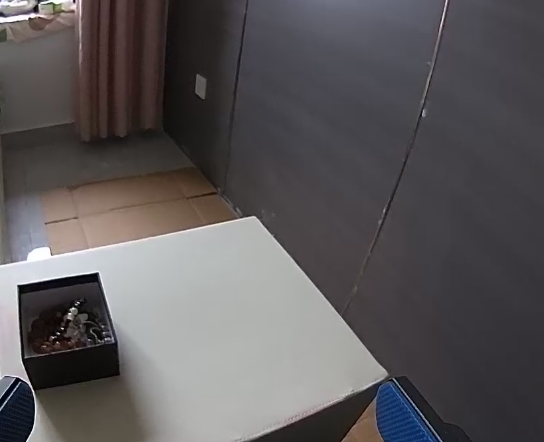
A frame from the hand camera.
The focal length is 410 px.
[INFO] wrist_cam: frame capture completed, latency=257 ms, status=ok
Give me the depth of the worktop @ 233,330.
49.6 centimeters

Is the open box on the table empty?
No, it is not empty.

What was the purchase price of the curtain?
The photo cannot show its price.

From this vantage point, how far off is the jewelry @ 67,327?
40.2 centimeters

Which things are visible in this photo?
In view are a white-topped table, a dark open box holding beaded items, a pinkish curtain, brown sheets on the floor, a dark panelled wall with a pale plate, and two blue-and-black gripper fingers.

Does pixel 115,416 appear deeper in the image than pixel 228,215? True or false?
false

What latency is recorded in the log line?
257 ms

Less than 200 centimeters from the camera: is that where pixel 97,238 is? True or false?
true

